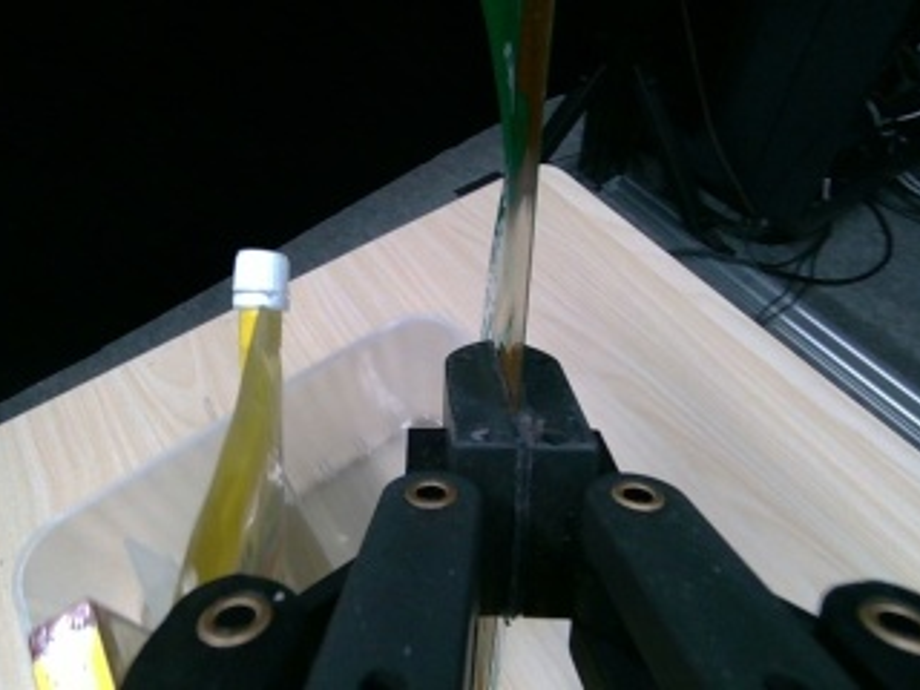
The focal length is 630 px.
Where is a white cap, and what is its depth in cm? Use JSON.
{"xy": [263, 265], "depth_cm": 22.6}
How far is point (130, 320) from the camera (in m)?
1.05
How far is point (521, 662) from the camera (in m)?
0.32
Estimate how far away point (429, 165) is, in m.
1.37
